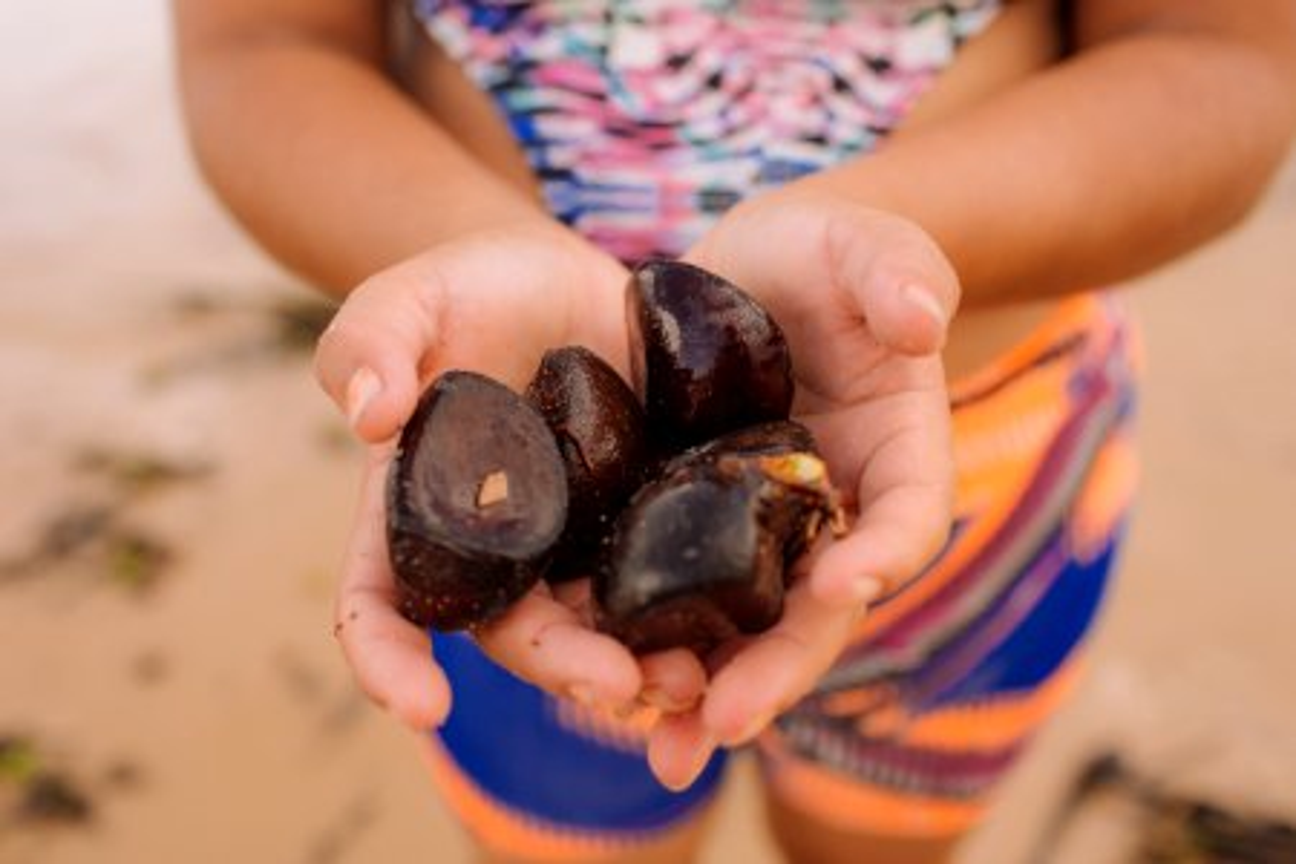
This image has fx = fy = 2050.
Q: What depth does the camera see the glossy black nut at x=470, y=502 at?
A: About 15.1 in.
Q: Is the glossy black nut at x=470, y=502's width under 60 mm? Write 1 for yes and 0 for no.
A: 1
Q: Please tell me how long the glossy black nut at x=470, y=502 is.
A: About 1.8 in.
